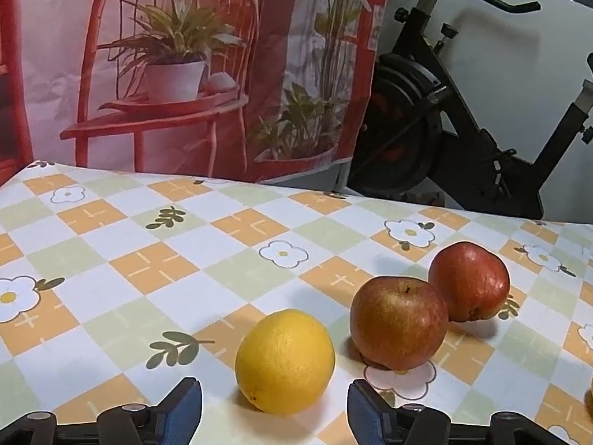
In this image, which is closer: the lemon at (285,360) or the exercise bike at (403,144)?
the lemon
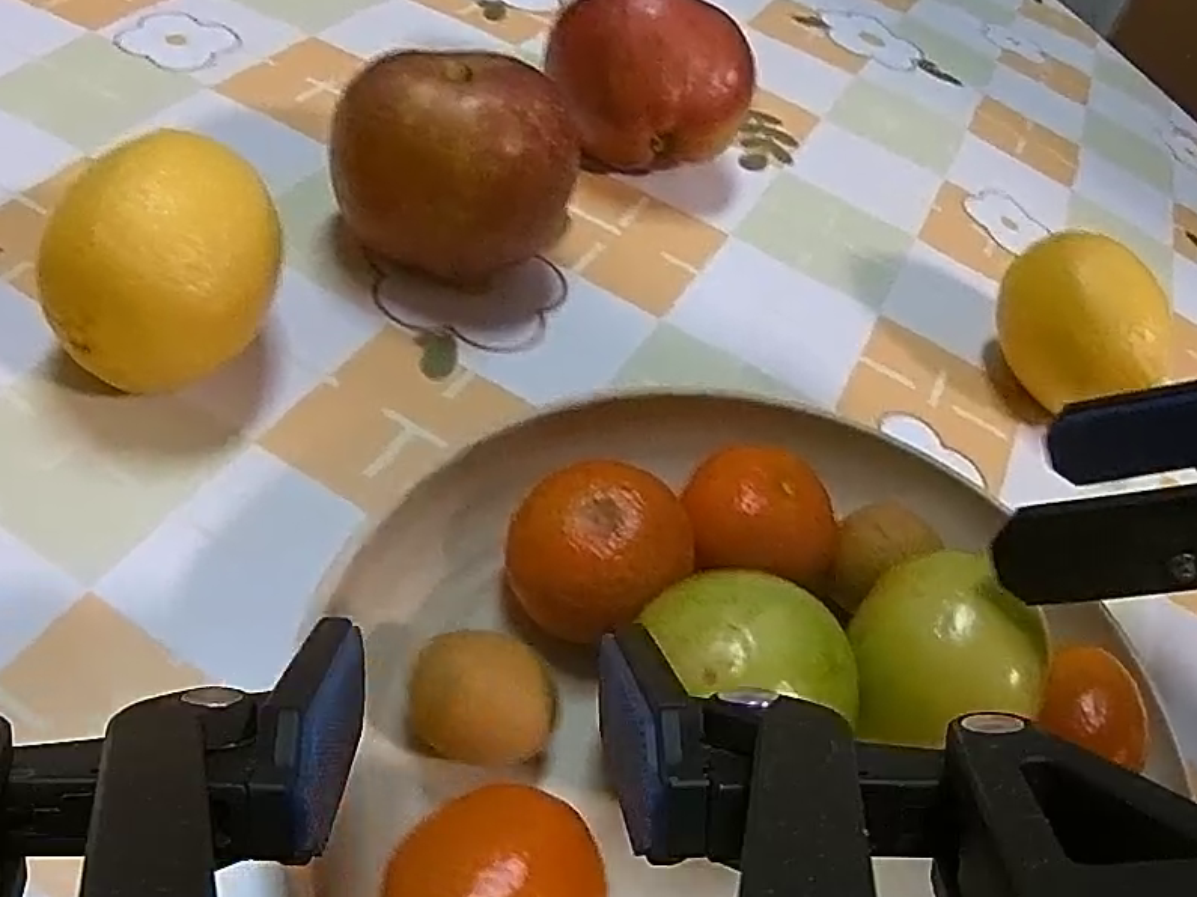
In this image, which is closer: the brighter red apple at (651,68) or the green apple at (726,625)?
the green apple
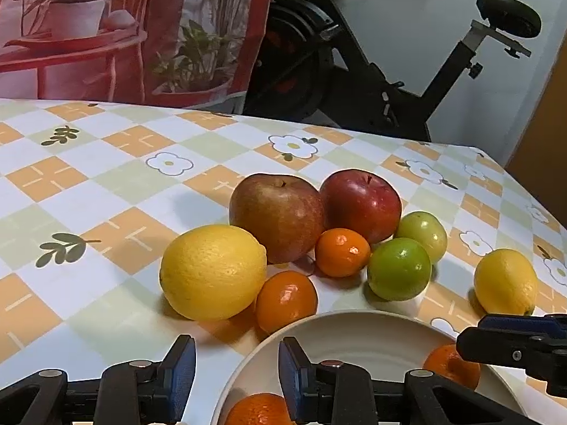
In this image, which is closer: the brownish apple at (280,208) or the lemon at (213,267)?
the lemon
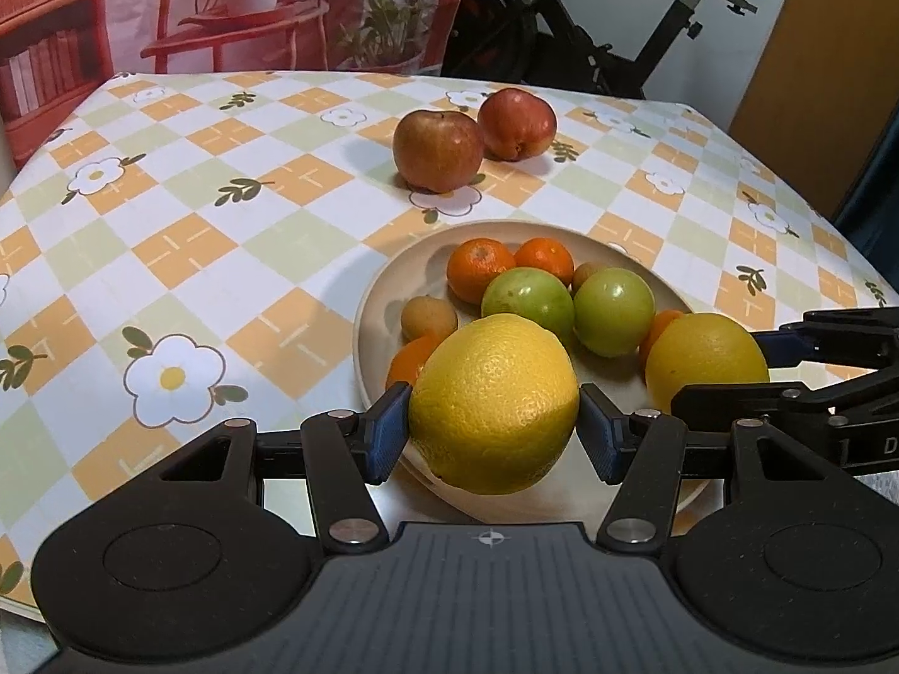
In this image, which is closer: the yellow citrus fruit at (496,396) or the exercise bike at (496,41)?
the yellow citrus fruit
